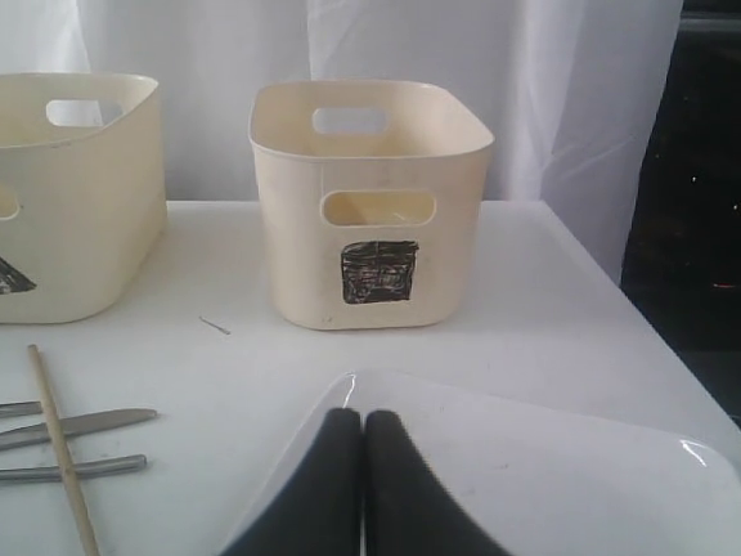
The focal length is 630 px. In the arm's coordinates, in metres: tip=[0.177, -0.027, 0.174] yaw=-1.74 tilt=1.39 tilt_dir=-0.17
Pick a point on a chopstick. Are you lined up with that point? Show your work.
Chopstick: at (46, 399)
Spot straight below the gripper: below the picture
Error right in the picture ≈ -0.186 m
Error up in the picture ≈ 0.216 m
Picture right, in the arm's axes = (cos(yaw), sin(yaw)) = (cos(-1.74), sin(-1.74)) = (-0.168, -0.986)
Picture up, in the arm's axes = (-sin(yaw), cos(yaw)) = (0.986, -0.168)
Move = error right * picture right + error up * picture up = -0.186 * (-0.168, -0.986) + 0.216 * (0.986, -0.168) = (0.244, 0.147) m
New position = tip + move = (0.177, -0.027) + (0.244, 0.147) = (0.421, 0.120) m
Length of the move = sqrt(0.244^2 + 0.147^2) = 0.285 m
Lined up (within 0.02 m)? 0.285 >= 0.02, so no
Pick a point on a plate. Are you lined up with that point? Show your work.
Plate: at (631, 515)
Spot straight below the gripper: below the picture
Error right in the picture ≈ 0.139 m
Error up in the picture ≈ 0.129 m
Picture right, in the arm's axes = (cos(yaw), sin(yaw)) = (cos(-1.74), sin(-1.74)) = (-0.168, -0.986)
Picture up, in the arm's axes = (-sin(yaw), cos(yaw)) = (0.986, -0.168)
Move = error right * picture right + error up * picture up = 0.139 * (-0.168, -0.986) + 0.129 * (0.986, -0.168) = (0.104, -0.159) m
New position = tip + move = (0.177, -0.027) + (0.104, -0.159) = (0.281, -0.186) m
Length of the move = sqrt(0.104^2 + (-0.159)^2) = 0.190 m
Lined up (within 0.02 m)? 0.190 >= 0.02, so no
